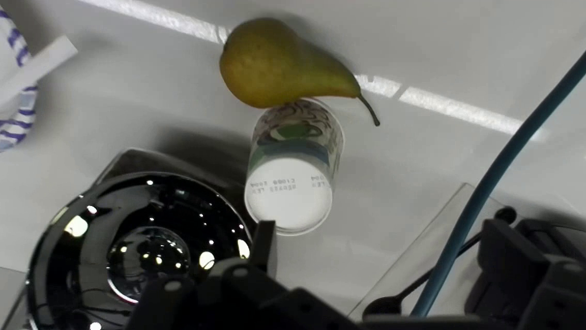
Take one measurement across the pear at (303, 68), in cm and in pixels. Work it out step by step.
Physical size ≈ 10.9 cm
Edge pixels: (220, 56), (353, 76)
Size in the image = √((353 − 220)² + (76 − 56)²) = 134 px
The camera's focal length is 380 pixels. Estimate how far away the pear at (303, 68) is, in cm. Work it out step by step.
Distance = focal length × physical size ÷ size in the image = 380 × 10.9 ÷ 134 = 30.9 cm
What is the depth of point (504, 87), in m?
0.340
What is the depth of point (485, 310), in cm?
41.7
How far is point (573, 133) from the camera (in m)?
0.357
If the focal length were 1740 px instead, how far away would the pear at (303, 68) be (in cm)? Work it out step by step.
Distance = focal length × physical size ÷ size in the image = 1740 × 10.9 ÷ 134 = 141.5 cm
